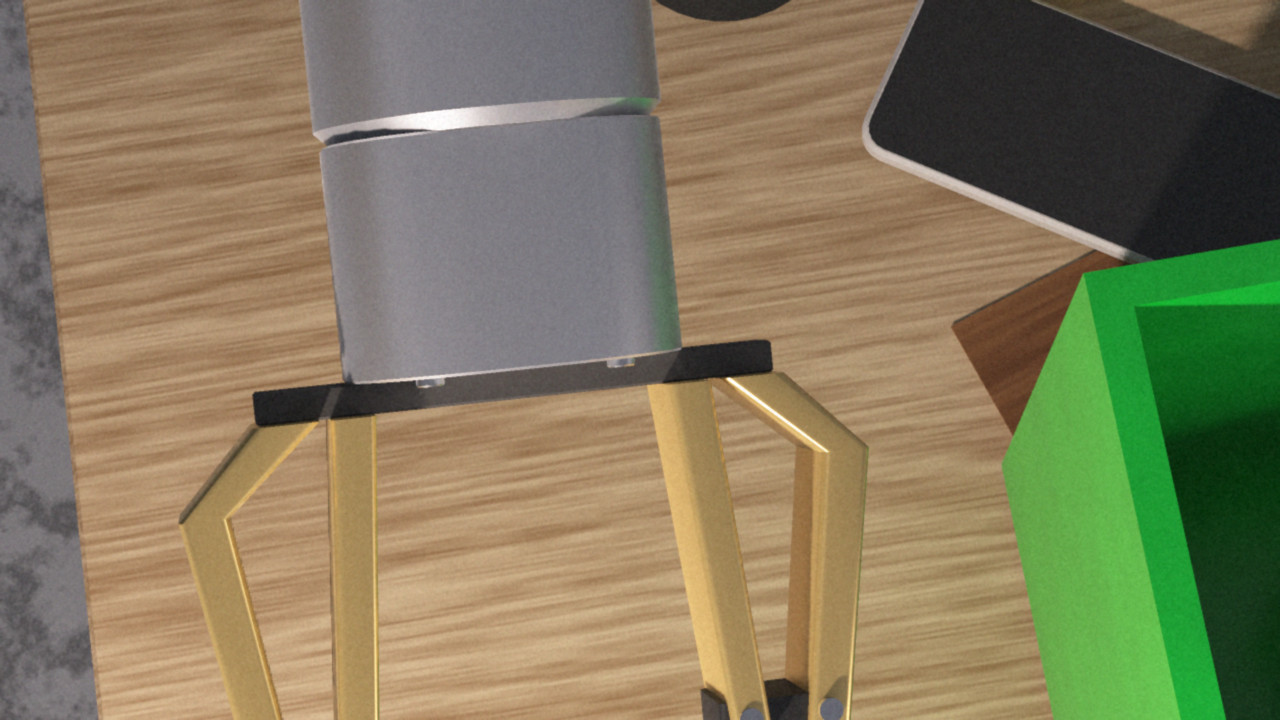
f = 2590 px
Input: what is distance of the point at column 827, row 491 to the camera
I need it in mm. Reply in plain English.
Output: I'd say 474 mm.
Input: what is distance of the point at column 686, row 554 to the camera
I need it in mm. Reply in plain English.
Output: I'd say 485 mm.
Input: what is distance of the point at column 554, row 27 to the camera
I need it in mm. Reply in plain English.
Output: I'd say 446 mm.
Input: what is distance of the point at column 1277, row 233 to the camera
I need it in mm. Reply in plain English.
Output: I'd say 838 mm.
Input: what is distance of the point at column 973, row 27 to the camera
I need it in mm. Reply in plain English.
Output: I'd say 861 mm.
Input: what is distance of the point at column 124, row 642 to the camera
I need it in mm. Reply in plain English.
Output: I'd say 833 mm.
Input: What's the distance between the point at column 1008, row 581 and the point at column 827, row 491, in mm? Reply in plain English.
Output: I'd say 363 mm.
